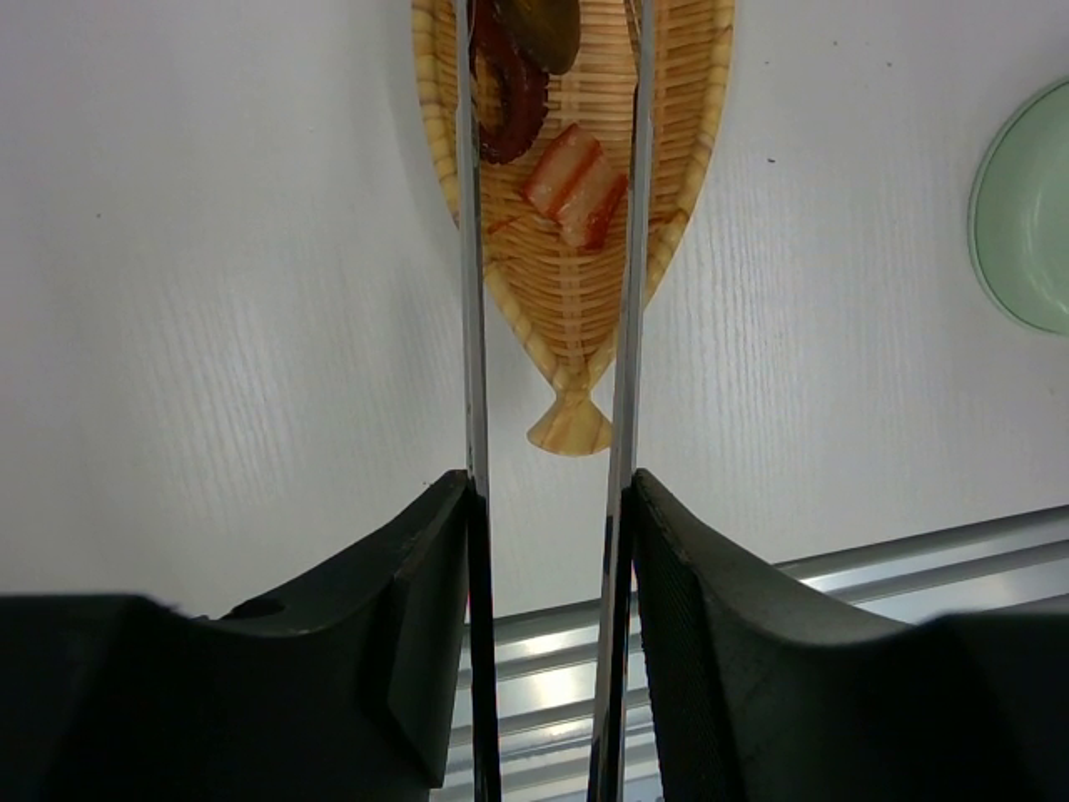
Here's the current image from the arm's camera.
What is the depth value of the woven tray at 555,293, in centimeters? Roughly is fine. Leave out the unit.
24
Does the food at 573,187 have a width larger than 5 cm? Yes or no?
no
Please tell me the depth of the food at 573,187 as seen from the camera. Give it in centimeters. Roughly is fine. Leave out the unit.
24
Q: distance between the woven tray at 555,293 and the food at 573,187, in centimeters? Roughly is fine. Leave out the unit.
4
